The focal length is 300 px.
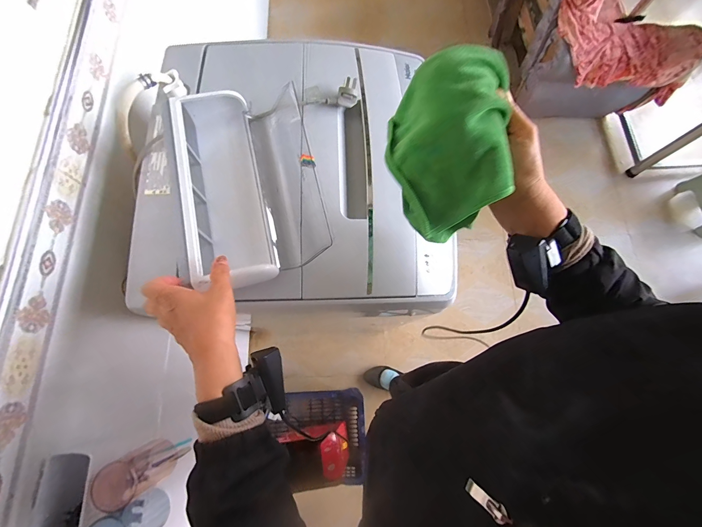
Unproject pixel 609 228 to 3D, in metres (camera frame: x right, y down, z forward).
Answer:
(1.174, -0.158, 1.369)

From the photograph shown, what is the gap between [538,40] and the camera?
1.271 m

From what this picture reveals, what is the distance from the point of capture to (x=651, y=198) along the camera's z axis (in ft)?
4.718

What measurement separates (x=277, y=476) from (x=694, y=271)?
6.783 feet

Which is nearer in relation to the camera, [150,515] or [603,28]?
[150,515]

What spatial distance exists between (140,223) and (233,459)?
40.0 cm

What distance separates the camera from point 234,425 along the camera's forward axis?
0.923 feet

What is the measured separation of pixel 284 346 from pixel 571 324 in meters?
1.236

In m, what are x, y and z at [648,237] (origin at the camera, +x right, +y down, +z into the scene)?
(1.455, -0.128, 1.476)

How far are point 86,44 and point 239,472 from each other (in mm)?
746

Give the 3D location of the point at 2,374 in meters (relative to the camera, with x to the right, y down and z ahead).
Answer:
(-0.457, 0.146, 0.395)

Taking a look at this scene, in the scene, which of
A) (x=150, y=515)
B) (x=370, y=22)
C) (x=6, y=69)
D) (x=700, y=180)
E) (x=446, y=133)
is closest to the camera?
(x=446, y=133)

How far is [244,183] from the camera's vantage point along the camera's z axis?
0.480m

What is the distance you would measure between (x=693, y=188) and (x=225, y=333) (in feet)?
6.697

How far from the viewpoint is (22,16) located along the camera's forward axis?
0.447 meters

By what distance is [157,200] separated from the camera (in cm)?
50.4

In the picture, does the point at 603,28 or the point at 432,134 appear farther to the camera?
the point at 603,28

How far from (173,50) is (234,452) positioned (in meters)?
0.701

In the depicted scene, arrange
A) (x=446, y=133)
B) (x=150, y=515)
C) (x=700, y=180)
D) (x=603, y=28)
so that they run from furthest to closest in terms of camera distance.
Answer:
(x=700, y=180)
(x=603, y=28)
(x=150, y=515)
(x=446, y=133)

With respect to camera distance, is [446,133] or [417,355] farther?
[417,355]

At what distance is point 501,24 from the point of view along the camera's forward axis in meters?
1.613

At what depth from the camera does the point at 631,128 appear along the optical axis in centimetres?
160.1

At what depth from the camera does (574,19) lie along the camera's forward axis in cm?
109.7
